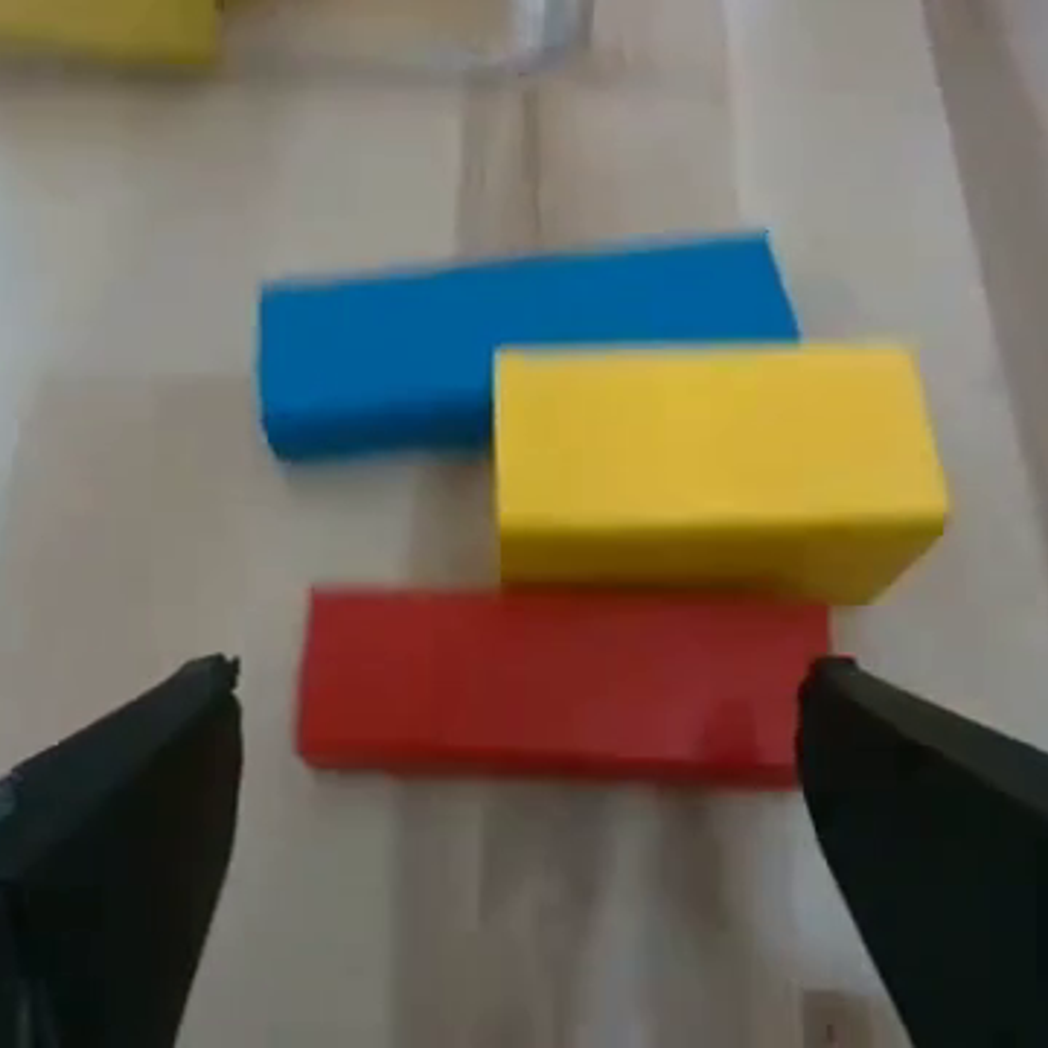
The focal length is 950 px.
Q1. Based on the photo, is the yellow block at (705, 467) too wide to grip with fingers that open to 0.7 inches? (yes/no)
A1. yes

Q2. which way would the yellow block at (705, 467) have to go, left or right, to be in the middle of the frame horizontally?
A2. left

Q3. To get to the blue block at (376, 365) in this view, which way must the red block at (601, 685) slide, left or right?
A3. left

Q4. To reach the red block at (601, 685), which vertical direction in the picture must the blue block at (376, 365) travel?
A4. down

